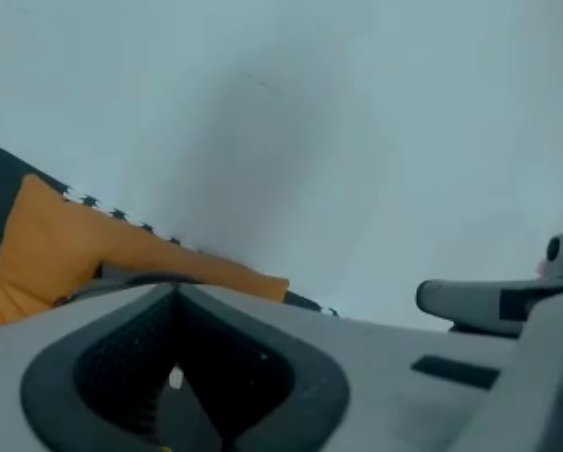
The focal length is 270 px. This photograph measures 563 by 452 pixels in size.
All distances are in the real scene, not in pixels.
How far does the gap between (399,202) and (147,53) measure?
28.07 inches

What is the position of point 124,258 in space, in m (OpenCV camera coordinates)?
(-0.247, 0.065, 0.393)

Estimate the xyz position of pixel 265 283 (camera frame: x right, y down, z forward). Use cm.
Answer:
(-3.0, 11.8, 57.5)

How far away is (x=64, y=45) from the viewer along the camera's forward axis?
1.031ft

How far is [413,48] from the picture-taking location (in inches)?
22.94

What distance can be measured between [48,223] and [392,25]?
82.9 centimetres

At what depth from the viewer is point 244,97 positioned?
0.49 meters

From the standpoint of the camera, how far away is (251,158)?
55.3cm

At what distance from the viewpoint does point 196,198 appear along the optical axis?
55.1 centimetres

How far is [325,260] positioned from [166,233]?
40.6 cm

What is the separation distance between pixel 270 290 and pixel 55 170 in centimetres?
52.7

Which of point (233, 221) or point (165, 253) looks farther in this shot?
point (233, 221)

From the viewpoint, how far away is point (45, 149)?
0.39 meters

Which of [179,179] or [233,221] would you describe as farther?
[233,221]

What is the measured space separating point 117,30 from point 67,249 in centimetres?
42.4

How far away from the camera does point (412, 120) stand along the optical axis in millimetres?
660

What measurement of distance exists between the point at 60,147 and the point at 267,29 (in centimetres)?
50.3

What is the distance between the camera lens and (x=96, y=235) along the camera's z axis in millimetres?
372

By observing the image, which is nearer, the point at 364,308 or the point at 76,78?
the point at 76,78

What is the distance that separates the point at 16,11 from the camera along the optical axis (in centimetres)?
23.5

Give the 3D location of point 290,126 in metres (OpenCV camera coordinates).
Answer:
(0.026, -0.205, 0.553)
